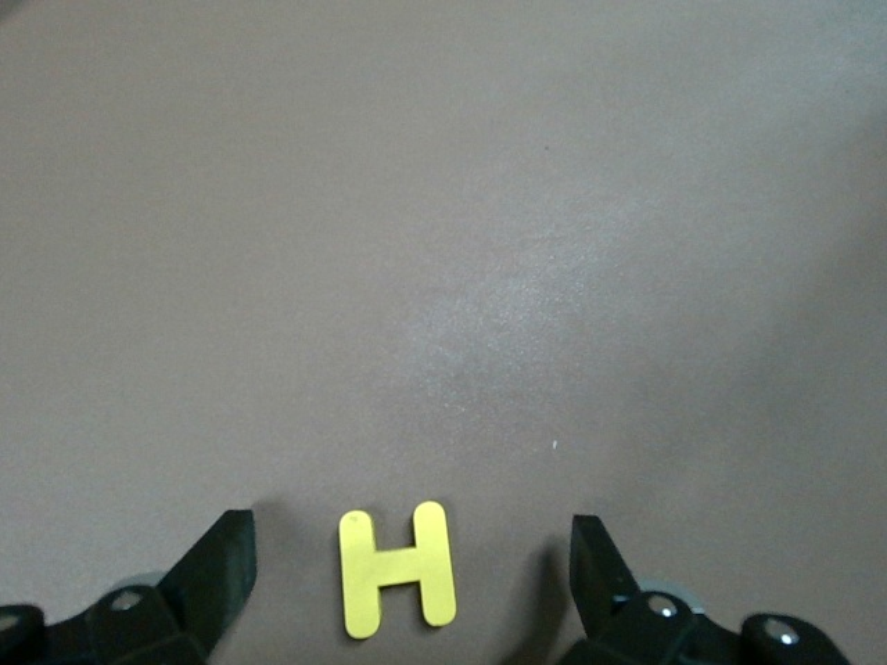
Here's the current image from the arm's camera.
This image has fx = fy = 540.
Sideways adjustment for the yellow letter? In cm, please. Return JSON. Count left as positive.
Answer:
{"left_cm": 1.0}
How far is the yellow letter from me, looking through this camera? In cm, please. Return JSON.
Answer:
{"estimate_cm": 14.3}
